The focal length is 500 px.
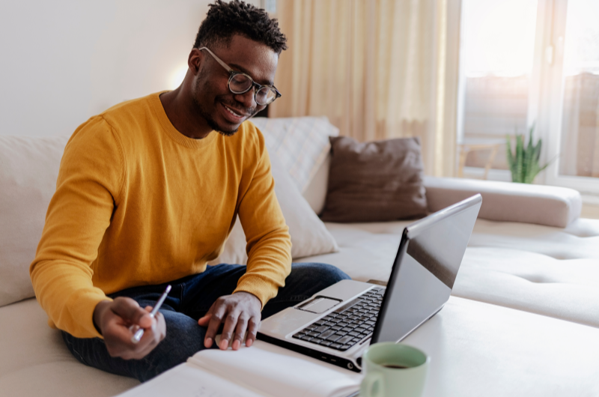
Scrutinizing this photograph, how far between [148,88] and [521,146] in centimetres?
207

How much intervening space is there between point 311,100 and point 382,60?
51 cm

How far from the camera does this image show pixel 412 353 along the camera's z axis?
0.53 m

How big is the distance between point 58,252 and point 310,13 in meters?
2.61

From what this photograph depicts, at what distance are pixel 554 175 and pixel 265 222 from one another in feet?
7.62

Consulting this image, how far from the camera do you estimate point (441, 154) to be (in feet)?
9.70

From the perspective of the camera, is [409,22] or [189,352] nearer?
[189,352]

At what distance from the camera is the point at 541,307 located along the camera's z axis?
1.31 meters

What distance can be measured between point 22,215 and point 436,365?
1.06m

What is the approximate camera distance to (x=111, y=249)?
106 cm

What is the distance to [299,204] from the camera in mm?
1848

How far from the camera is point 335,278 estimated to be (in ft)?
3.95

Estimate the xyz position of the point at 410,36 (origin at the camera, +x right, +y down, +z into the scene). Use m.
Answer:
(0.64, -0.94, 2.88)

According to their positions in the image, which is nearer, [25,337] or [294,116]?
[25,337]

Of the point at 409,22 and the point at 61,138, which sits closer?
the point at 61,138

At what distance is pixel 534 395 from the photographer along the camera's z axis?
2.20ft

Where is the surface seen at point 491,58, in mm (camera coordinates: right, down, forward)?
(1166, -852, 3031)

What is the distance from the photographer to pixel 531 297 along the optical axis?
136cm

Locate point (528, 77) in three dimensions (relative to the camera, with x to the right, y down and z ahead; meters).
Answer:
(1.35, -0.71, 2.95)

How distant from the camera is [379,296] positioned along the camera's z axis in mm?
1031

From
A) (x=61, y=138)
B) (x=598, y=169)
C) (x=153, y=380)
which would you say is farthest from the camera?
(x=598, y=169)

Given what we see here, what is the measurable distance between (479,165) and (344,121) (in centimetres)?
94

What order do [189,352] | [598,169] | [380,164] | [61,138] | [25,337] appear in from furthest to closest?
[598,169]
[380,164]
[61,138]
[25,337]
[189,352]
